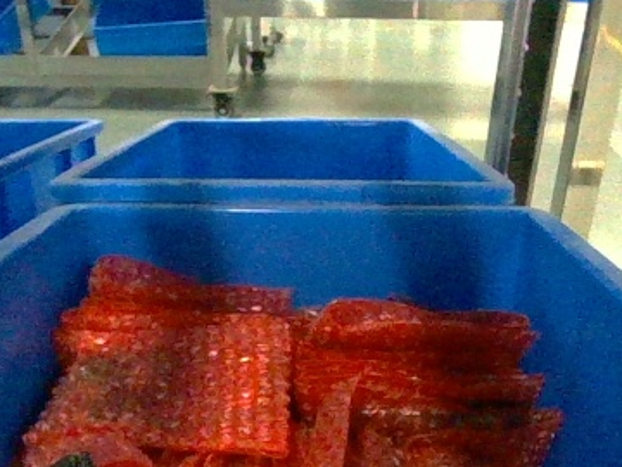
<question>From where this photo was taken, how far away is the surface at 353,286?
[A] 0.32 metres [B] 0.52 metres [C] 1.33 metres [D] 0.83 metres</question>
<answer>B</answer>
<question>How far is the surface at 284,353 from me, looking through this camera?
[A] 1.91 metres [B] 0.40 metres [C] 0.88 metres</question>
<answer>B</answer>
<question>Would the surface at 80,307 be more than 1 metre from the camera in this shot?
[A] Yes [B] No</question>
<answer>B</answer>
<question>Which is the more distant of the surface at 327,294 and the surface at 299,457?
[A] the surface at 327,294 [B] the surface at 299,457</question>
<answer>A</answer>
